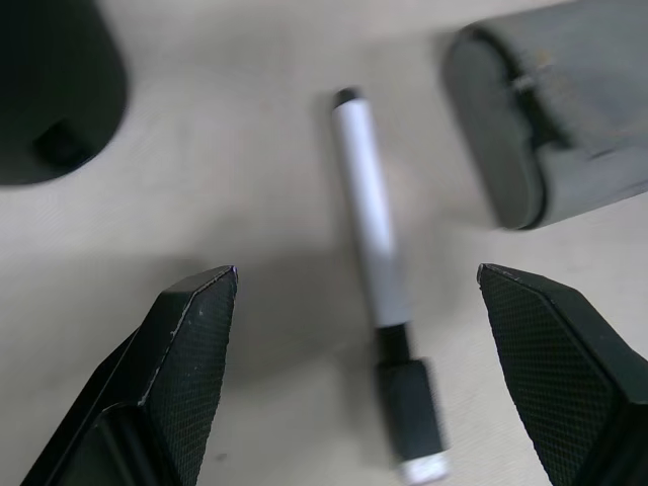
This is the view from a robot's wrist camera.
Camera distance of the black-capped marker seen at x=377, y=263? 0.112 metres
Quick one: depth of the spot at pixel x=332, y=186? 0.119 metres
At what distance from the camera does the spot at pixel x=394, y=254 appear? 0.114 metres
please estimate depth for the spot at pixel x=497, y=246 0.121 metres
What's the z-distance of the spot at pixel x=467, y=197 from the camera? 0.125 metres
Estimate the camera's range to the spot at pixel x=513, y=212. 0.116 metres
